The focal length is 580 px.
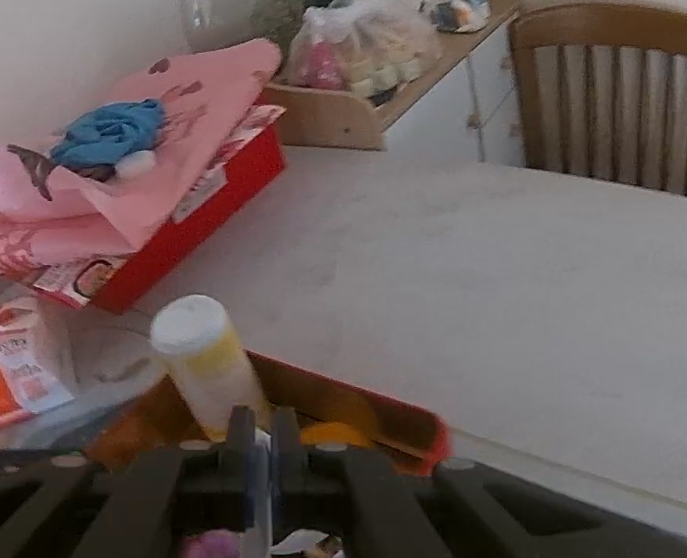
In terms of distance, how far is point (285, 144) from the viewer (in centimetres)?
73.0

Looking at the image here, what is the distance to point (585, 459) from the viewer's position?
0.31 meters

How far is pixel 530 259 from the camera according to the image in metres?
0.46

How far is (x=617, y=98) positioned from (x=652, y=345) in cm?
78.7

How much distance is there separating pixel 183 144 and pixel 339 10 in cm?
32.4

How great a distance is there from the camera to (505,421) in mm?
349

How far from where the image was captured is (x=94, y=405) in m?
0.43

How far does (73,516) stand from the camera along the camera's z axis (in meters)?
0.07

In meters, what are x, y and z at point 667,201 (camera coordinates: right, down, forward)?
(0.303, -0.071, 0.476)

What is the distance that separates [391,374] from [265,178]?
333mm

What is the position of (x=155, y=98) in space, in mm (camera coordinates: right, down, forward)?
(-196, -194, 578)

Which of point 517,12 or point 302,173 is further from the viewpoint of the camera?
point 517,12

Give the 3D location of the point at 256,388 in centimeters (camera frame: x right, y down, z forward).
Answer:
(-5.1, 6.6, 34.3)

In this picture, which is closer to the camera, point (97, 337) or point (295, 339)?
point (295, 339)

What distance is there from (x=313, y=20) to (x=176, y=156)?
0.24 m

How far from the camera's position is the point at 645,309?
38.9cm

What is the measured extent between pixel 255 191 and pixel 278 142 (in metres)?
0.07

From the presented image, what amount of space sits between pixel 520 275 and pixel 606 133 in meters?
0.74

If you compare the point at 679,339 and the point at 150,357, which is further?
the point at 150,357

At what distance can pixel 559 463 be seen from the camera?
0.32 meters

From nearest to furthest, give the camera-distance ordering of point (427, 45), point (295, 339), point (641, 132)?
1. point (295, 339)
2. point (427, 45)
3. point (641, 132)

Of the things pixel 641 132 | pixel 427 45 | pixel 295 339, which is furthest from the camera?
pixel 641 132

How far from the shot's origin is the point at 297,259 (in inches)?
20.98
